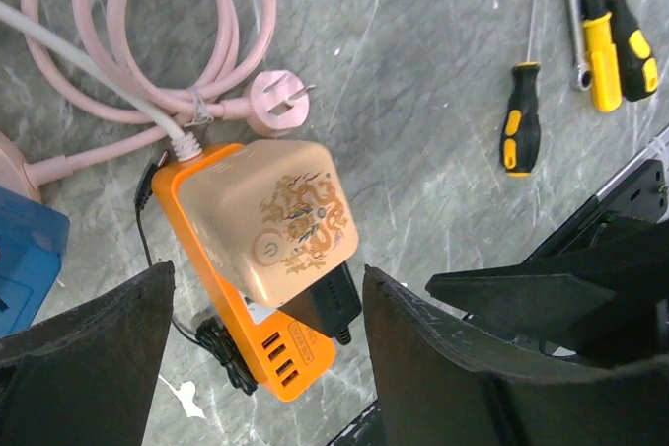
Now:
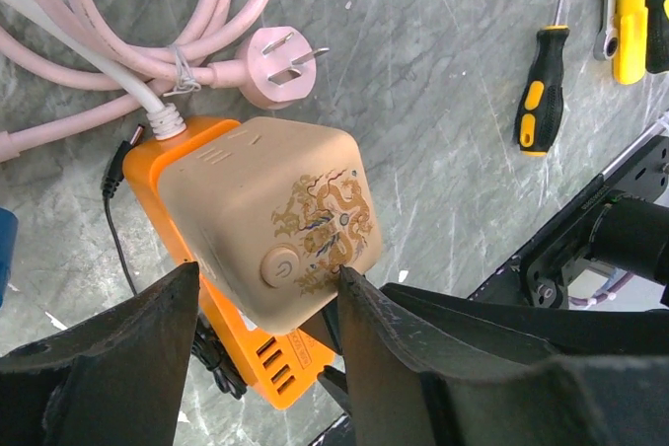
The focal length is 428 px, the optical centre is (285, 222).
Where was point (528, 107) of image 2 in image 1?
[508, 132]
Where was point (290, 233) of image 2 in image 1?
[276, 220]
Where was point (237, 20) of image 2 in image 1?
[242, 66]
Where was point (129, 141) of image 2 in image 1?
[157, 163]
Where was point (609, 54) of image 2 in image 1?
[585, 86]
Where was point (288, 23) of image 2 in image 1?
[286, 67]
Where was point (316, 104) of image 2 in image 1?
[313, 132]
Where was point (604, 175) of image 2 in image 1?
[598, 196]
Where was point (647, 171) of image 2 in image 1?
[643, 192]
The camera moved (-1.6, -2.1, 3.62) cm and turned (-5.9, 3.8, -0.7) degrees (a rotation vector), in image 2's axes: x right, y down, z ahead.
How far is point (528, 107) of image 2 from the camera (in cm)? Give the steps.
Same point in image 1: (508, 132)
Lens distortion: small
Without the rotation = (508, 132) rotated by (5.9, -3.8, 0.7) degrees = (480, 91)
Disparity in x = 480 - 528 = -48 px
Pixels from centre = 480 - 285 = 195 px
Depth = (focal length × move right - pixels from centre × move ahead) / disparity = (428 × (-1.6) - 195 × 3.62) / (-48) = (-684.8 - 705.9) / (-48) = -1390.7 / (-48) = 29.0 cm
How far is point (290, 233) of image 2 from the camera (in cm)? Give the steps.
Same point in image 1: (276, 220)
Lens distortion: small
Without the rotation = (276, 220) rotated by (5.9, -3.8, 0.7) degrees = (248, 175)
Disparity in y = 175 - 233 = -58 px
Pixels from centre = 175 - 222 = -47 px
Depth = (focal length × move down - pixels from centre × move ahead) / disparity = (428 × (-2.1) - (-47) × 3.62) / (-58) = (-898.8 - (-170.14)) / (-58) = -728.66 / (-58) = 12.6 cm
